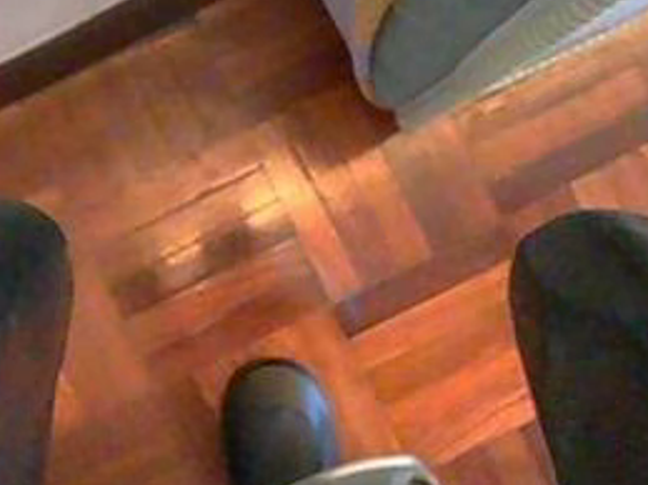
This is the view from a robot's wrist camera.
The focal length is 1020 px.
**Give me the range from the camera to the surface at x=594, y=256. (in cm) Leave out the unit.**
9.5

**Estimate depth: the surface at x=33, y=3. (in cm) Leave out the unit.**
51.2

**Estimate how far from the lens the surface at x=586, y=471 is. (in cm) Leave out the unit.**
9.4

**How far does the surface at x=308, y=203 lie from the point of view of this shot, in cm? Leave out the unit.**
71.8

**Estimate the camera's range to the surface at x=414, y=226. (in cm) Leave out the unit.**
72.5

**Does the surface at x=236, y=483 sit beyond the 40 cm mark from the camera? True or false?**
true

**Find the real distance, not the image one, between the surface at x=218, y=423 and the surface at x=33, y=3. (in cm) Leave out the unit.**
33.2

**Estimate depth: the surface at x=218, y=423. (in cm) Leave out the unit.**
71.4

